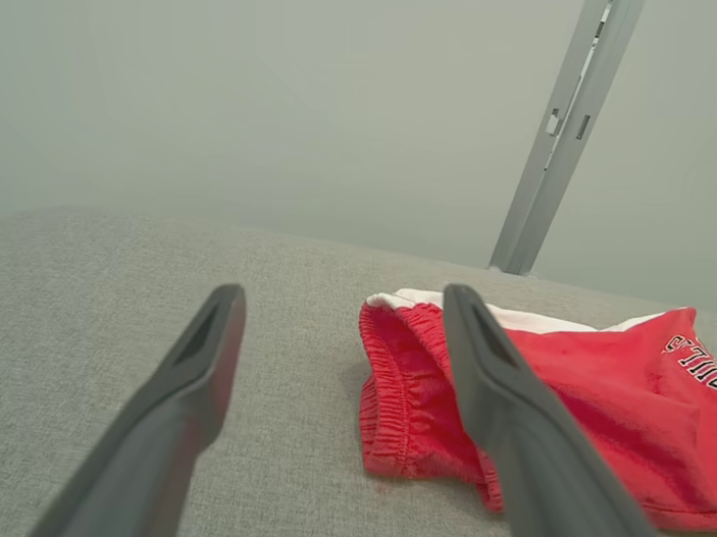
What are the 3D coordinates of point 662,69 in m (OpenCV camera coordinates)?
(0.418, -0.274, 0.708)

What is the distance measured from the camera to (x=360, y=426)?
0.273 m

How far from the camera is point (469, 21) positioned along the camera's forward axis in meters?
0.677

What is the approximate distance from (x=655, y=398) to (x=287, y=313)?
0.749 feet

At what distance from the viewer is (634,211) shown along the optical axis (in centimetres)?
80.4

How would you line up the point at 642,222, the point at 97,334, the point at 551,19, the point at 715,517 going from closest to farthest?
1. the point at 715,517
2. the point at 97,334
3. the point at 551,19
4. the point at 642,222

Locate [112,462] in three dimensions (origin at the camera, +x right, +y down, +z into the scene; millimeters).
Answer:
(-32, 26, 63)

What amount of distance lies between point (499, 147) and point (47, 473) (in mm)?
700

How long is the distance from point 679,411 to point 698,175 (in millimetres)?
649

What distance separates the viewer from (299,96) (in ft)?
2.348

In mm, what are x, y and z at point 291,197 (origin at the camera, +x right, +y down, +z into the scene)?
(-106, -113, 783)

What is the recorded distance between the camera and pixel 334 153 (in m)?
0.754

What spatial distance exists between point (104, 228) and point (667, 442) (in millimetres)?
443

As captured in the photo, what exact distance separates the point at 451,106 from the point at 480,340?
27.21 inches

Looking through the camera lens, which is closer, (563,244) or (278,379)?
(278,379)

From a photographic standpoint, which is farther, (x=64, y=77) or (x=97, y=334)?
(x=64, y=77)

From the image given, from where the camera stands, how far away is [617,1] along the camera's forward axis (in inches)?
26.40

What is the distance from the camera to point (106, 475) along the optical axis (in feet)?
0.201

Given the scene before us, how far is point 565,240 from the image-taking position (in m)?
0.829

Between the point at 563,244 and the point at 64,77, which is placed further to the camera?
the point at 563,244

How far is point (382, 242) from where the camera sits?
0.821 metres

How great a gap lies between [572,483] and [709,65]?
0.841 m

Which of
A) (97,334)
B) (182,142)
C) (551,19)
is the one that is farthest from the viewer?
(182,142)
